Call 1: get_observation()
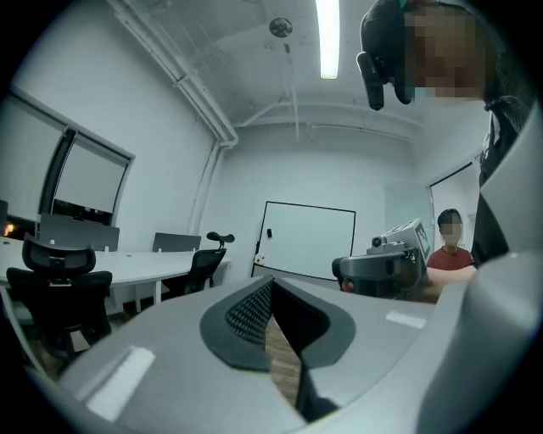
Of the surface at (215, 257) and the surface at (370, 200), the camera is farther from the surface at (370, 200).
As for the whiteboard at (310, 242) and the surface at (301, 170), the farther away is the surface at (301, 170).
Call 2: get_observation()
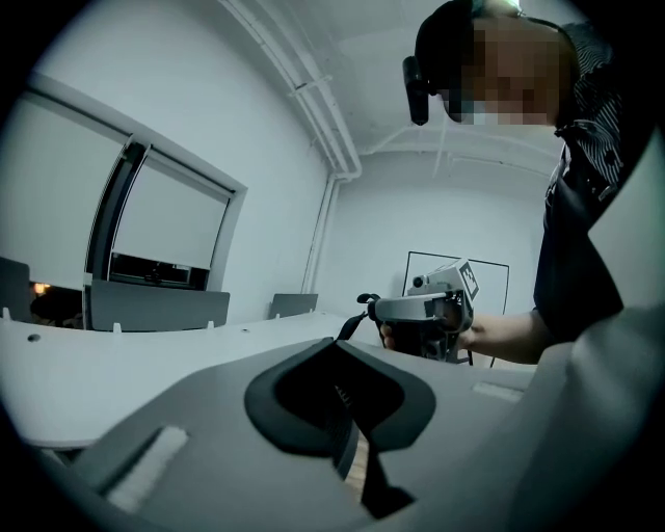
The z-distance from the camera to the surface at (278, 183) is 1.3 m.
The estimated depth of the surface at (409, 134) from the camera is 1.9 m.
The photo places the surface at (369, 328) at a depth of 1.9 m.
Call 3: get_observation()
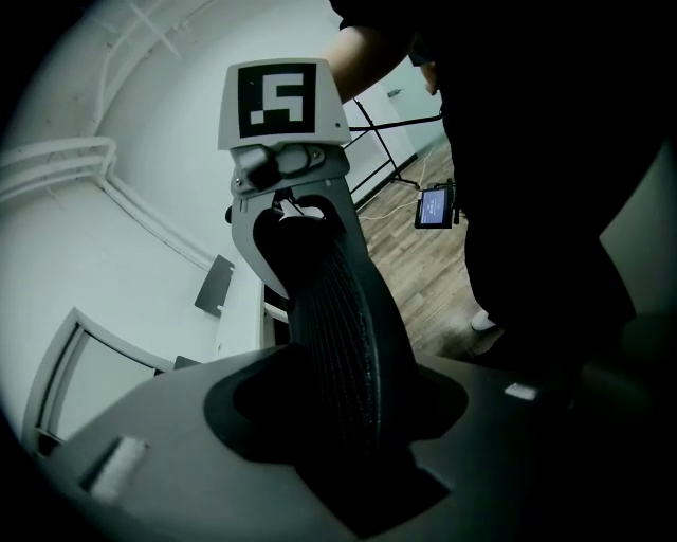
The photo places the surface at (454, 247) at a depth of 1.1 m.
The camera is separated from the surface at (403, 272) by 1.3 m.
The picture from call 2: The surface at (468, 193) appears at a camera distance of 1.7 m.
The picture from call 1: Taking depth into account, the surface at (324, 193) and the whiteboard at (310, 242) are 0.8 m apart.
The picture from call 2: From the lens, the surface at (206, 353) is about 0.6 m away.
